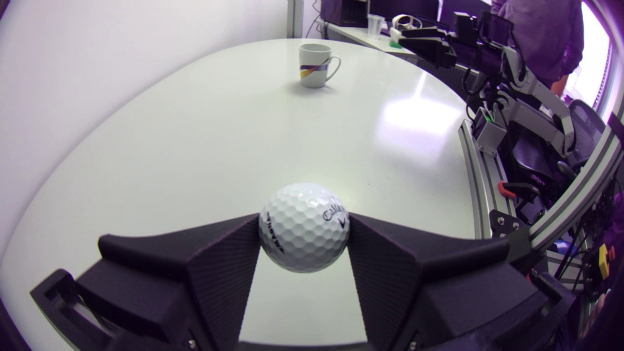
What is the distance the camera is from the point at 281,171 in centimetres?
33.5

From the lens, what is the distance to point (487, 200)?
0.836 ft

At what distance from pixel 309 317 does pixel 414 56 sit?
3.839 feet

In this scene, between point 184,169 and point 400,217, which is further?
point 184,169

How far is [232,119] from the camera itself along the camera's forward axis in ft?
1.401

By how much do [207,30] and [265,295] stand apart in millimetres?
881

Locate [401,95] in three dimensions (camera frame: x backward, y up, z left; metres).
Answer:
(-0.545, 0.174, -0.272)

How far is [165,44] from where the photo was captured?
21.95 inches

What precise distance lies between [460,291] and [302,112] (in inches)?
17.01

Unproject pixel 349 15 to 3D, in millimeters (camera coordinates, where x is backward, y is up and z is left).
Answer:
(-1132, 887, -291)

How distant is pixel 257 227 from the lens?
0.123 meters

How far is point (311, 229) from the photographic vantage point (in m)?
0.109

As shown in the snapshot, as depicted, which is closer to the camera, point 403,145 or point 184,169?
point 184,169

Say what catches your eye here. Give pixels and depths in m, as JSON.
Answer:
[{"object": "white cup", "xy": [314, 66], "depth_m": 0.488}, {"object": "white golf ball", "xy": [303, 227], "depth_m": 0.109}]

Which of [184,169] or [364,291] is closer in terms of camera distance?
[364,291]

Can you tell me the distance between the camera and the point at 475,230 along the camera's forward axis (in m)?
0.258

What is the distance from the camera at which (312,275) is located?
225 millimetres

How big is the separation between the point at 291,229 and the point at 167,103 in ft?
1.738
